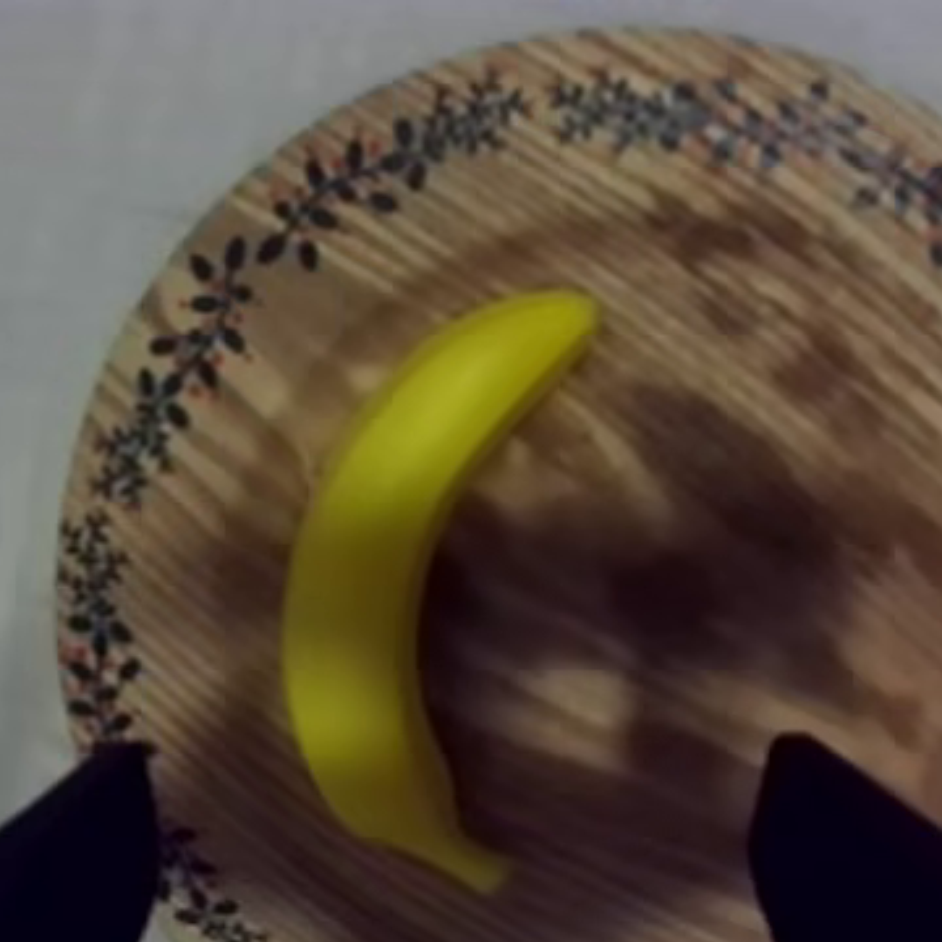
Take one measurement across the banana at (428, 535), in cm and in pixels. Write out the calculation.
Real span ≈ 15.2 cm
Opposite edges: (377, 842), (465, 315)
Span in pixels = √((465 - 377)² + (842 - 315)²) = 534 px
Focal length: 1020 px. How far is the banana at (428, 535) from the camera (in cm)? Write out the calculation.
Depth = focal length × real span / span in pixels = 1020 × 15.2 / 534 = 29.0 cm
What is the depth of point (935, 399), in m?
0.25
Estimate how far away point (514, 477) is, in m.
0.28
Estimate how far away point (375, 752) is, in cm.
27.5
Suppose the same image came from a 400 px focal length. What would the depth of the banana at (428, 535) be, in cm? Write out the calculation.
Depth = focal length × real span / span in pixels = 400 × 15.2 / 534 = 11.4 cm
